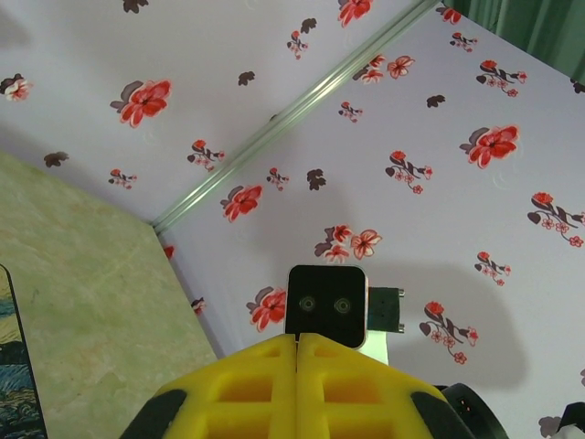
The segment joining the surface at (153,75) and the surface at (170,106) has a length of 77 mm.
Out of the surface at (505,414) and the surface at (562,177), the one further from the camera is the surface at (562,177).
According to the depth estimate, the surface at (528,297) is 637 mm from the camera.
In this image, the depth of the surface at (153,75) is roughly 665 mm.
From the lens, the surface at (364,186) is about 813 mm away.
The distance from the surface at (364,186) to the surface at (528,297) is 381 mm.
